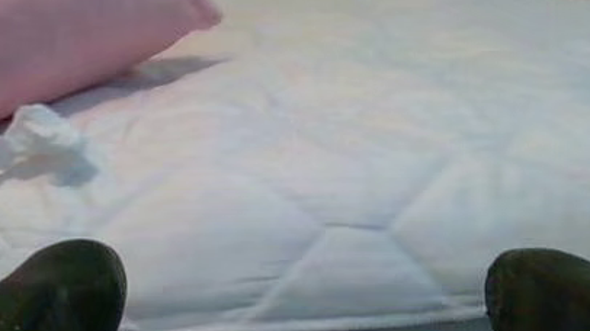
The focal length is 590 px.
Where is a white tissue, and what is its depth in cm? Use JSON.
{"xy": [38, 132], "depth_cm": 39.8}
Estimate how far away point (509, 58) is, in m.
0.55
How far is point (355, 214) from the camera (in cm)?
36.0
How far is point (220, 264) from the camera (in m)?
0.35
